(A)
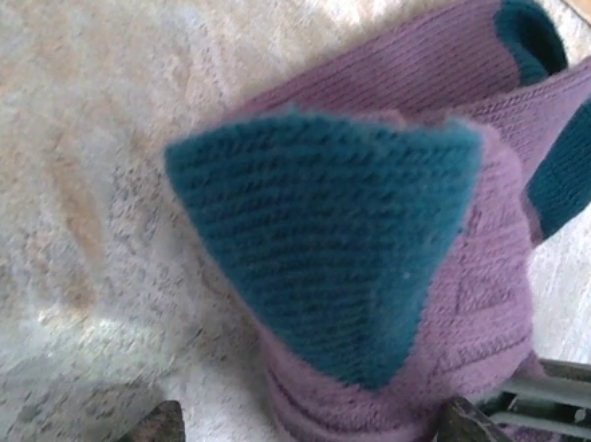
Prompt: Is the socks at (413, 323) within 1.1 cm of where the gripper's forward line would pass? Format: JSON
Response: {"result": false}

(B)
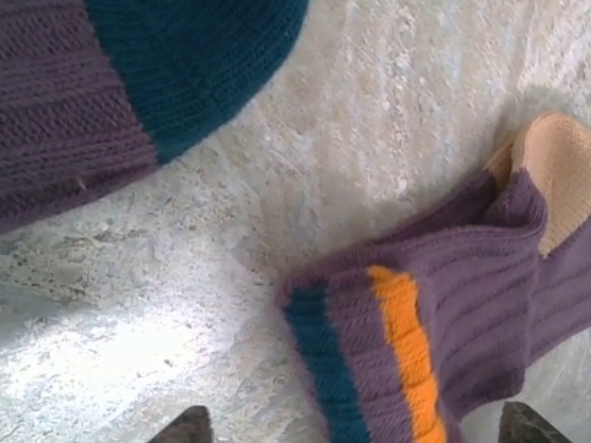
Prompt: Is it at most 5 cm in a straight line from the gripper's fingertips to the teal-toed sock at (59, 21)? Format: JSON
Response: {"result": false}

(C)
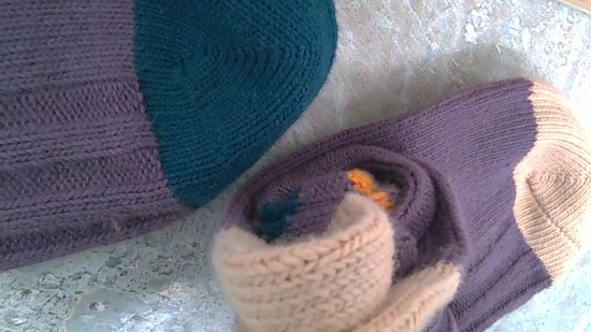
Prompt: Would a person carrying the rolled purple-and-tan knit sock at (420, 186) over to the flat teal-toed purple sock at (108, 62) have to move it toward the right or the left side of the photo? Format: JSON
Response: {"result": "left"}

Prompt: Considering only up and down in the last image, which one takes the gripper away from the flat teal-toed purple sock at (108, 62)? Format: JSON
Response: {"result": "down"}

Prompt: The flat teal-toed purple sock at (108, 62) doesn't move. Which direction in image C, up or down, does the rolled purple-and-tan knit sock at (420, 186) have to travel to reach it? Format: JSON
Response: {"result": "up"}

